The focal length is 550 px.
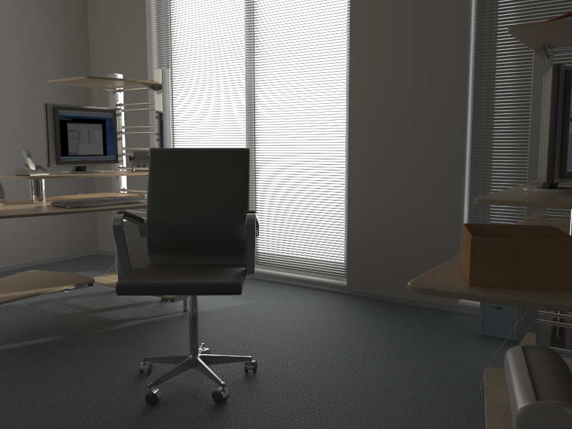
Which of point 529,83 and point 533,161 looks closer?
point 533,161

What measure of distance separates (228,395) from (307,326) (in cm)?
102

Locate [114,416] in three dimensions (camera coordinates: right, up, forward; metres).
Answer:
(-0.67, -0.79, 2.16)

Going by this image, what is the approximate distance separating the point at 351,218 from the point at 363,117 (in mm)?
709

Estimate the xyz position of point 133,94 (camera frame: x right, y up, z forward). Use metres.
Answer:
(-1.38, 1.09, 4.99)

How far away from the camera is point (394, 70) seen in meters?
3.58

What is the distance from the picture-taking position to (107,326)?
324 cm

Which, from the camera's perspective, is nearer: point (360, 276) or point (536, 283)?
point (536, 283)

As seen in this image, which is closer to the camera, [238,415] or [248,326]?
[238,415]

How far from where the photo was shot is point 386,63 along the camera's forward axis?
3.61 m

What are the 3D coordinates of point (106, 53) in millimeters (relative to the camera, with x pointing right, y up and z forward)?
(-1680, 1507, 5135)

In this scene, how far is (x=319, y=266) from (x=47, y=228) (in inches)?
103

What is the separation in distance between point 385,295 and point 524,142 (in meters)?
1.34

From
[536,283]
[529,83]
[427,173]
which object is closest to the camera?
[536,283]

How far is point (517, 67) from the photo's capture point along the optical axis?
127 inches

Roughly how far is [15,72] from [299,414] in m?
3.99

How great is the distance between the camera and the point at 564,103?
5.74 feet

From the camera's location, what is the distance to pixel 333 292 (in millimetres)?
3980

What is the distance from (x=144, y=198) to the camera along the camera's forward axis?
3.32 m

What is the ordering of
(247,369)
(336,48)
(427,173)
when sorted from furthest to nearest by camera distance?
1. (336,48)
2. (427,173)
3. (247,369)

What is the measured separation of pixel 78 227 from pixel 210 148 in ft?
10.3

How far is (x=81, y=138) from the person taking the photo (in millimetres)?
3406

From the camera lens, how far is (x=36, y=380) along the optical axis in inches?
98.3
